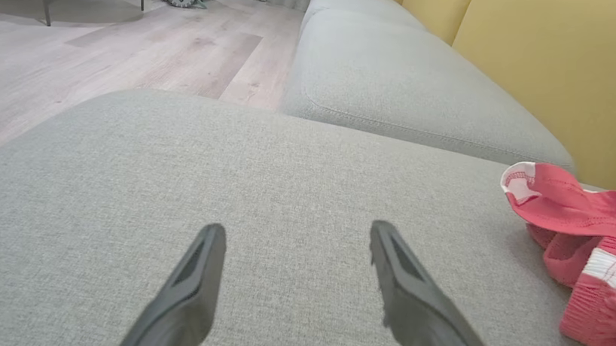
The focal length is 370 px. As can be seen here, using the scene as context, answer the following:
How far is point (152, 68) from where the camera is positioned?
1506 mm

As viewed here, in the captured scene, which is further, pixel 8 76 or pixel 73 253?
pixel 8 76

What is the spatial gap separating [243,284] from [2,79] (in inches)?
53.86

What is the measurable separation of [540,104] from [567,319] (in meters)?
0.848

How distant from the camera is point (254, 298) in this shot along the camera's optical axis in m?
0.216

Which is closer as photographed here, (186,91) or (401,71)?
(401,71)

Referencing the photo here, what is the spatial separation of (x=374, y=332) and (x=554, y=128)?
84.5 cm

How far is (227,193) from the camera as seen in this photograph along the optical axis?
0.970ft

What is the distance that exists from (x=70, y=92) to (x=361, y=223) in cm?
123.6

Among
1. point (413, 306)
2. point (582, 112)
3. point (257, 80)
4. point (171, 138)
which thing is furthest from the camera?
point (257, 80)

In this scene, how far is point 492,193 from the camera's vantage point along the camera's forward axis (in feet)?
1.285

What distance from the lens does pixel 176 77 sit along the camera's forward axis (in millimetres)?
1483

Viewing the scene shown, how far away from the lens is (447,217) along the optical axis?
0.331m

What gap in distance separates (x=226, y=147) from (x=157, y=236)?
5.52 inches

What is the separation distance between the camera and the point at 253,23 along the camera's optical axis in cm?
259.0

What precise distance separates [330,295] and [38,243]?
188 millimetres

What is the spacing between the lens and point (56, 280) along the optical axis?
0.201m

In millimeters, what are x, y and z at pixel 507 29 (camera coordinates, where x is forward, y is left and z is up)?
(1176, -616, 442)

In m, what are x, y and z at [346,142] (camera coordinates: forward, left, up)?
(0.440, -0.044, 0.035)

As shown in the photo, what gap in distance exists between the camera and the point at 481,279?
0.271 meters

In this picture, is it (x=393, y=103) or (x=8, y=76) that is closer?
(x=393, y=103)

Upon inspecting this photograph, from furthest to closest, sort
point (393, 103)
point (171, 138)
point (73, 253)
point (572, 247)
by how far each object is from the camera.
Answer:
point (393, 103), point (171, 138), point (572, 247), point (73, 253)

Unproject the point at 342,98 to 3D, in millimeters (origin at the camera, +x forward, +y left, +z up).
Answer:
(665, -60, 132)
